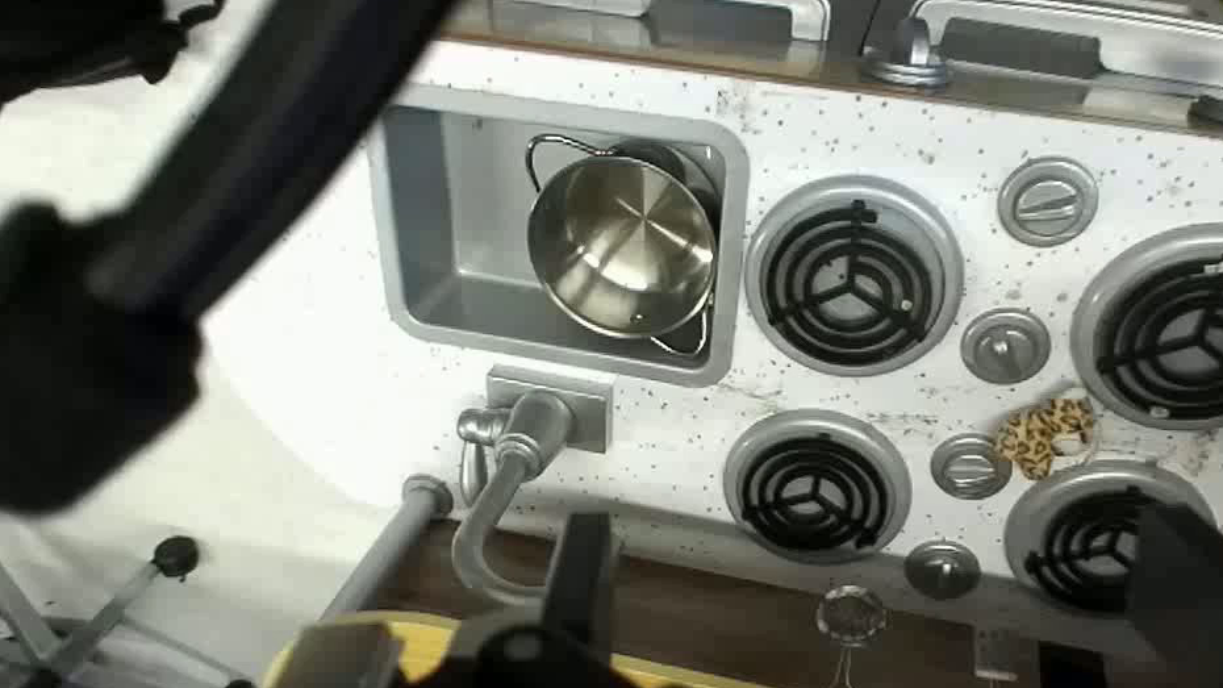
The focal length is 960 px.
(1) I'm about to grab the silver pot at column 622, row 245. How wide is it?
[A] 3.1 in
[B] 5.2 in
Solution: [B]
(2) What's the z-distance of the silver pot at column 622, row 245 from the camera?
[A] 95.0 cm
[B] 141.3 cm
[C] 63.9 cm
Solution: [C]
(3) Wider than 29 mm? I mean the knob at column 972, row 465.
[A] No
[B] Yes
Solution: [B]
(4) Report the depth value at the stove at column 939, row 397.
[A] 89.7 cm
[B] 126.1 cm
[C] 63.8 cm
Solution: [C]
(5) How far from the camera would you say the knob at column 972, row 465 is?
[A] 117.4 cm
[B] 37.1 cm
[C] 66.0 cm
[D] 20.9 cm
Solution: [C]
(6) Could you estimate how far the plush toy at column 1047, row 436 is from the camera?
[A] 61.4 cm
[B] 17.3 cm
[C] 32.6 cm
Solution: [A]
